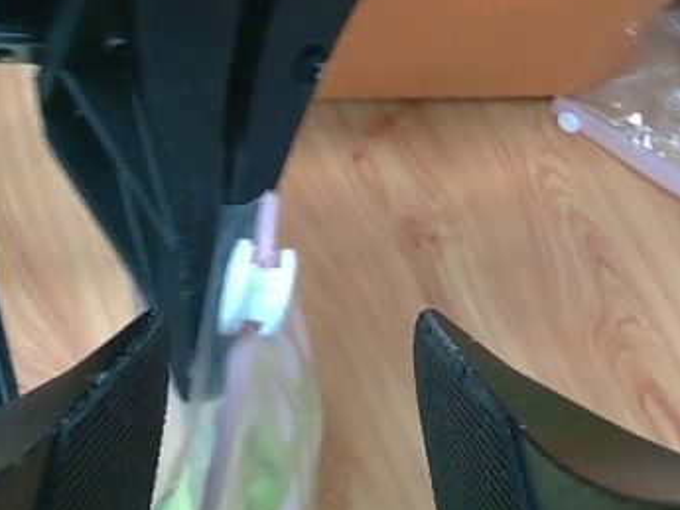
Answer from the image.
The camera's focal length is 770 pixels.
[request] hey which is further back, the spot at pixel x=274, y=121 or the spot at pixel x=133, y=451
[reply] the spot at pixel x=274, y=121
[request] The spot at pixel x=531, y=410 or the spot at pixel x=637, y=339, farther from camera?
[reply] the spot at pixel x=637, y=339
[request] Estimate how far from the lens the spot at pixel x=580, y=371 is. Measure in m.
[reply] 0.48 m
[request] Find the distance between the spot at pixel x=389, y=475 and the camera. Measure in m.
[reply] 0.45 m
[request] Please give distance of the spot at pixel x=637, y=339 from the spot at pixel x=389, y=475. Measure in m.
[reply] 0.18 m
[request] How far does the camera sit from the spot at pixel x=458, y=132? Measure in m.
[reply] 0.54 m
